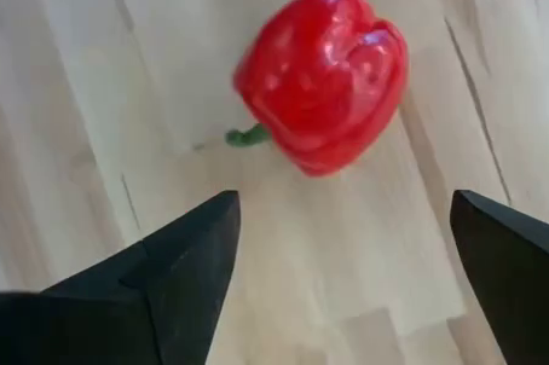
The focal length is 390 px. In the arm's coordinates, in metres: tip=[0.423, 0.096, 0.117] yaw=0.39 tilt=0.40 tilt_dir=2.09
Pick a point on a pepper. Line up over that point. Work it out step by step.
Pepper: at (323, 77)
Going straight down, the gripper lands at: (347, 186)
Error right in the picture ≈ -0.011 m
Error up in the picture ≈ 0.049 m
Picture right, in the arm's axes = (cos(yaw), sin(yaw)) = (cos(0.39), sin(0.39)) = (0.925, 0.380)
Picture up, in the arm's axes = (-sin(yaw), cos(yaw)) = (-0.380, 0.925)
Move = error right × picture right + error up × picture up = -0.011 × (0.925, 0.380) + 0.049 × (-0.380, 0.925) = (-0.029, 0.041) m
Goal = tip + move = (0.423, 0.096) + (-0.029, 0.041) = (0.394, 0.137) m
Length of the move = √((-0.029)² + 0.041²) = 0.050 m
Already lined up (within 0.02 m)? 0.050 ≥ 0.02, so no
